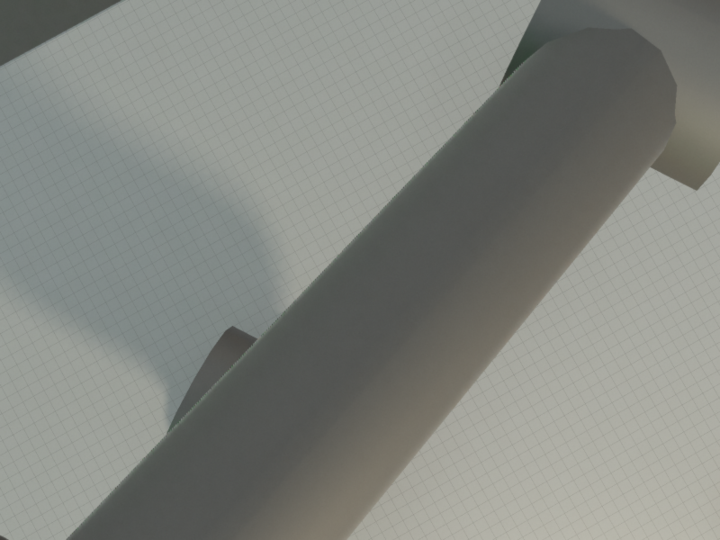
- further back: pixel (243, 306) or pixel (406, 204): pixel (243, 306)
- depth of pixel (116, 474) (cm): 102.9
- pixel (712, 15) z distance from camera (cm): 65.6
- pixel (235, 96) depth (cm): 105.5
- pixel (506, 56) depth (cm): 105.6
